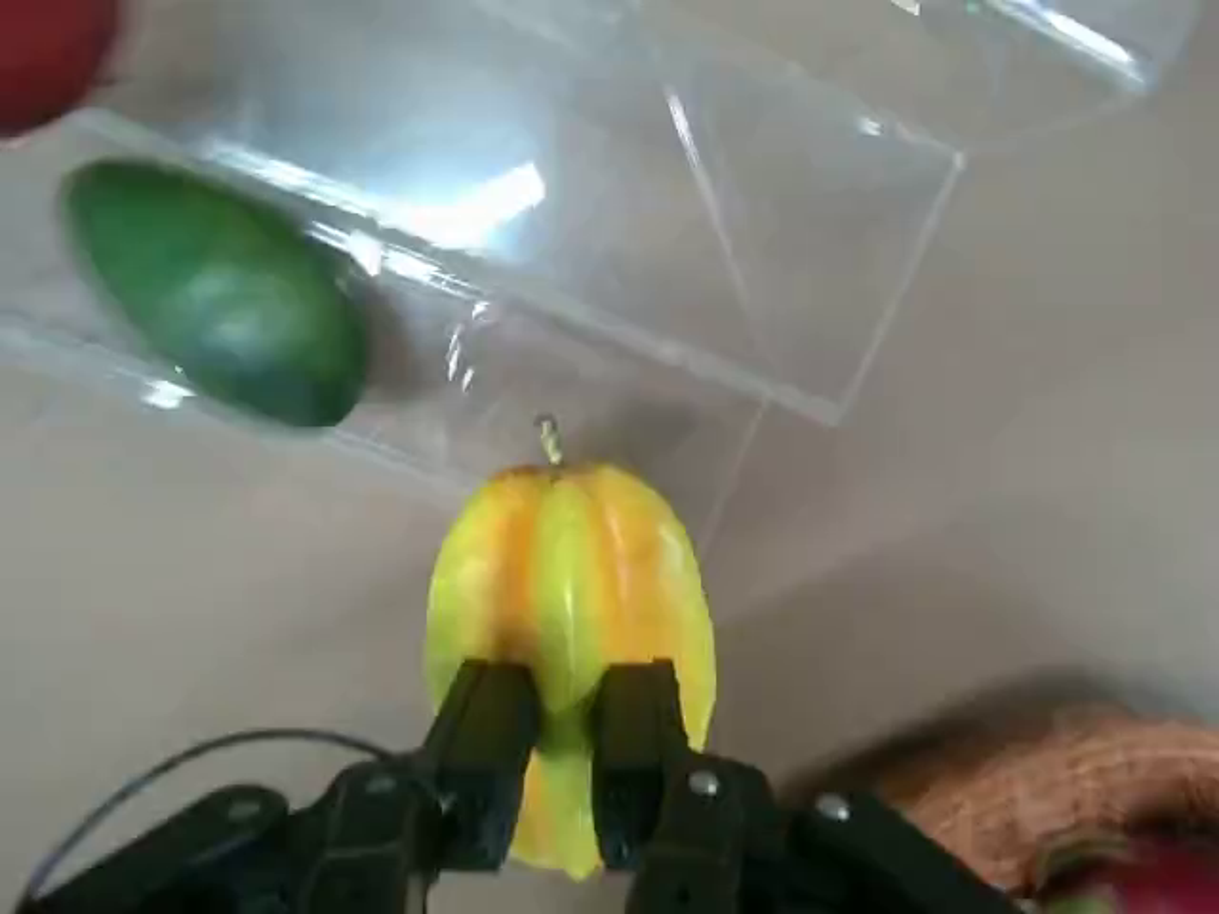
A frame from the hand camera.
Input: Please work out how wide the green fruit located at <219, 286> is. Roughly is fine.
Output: about 5 centimetres
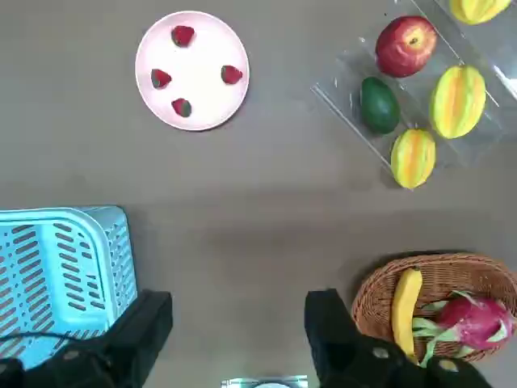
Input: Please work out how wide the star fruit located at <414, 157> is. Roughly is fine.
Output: about 7 centimetres
